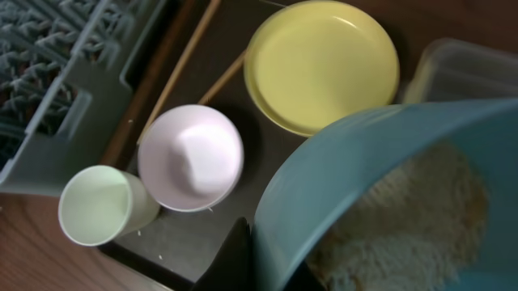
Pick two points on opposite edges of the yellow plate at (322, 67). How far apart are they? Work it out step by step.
Real size ≈ 18.9 cm
Edges: (249, 92), (387, 35)
Apparent size = √((387 - 249)² + (92 - 35)²) = 149 px
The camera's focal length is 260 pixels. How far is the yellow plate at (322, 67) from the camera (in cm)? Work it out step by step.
Depth = focal length · real size / apparent size = 260 · 18.9 / 149 = 33.0 cm
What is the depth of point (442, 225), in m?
0.122
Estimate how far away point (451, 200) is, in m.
0.120
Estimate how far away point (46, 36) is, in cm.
38.9
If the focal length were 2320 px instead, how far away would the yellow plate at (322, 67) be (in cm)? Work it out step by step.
Depth = focal length · real size / apparent size = 2320 · 18.9 / 149 = 294.3 cm
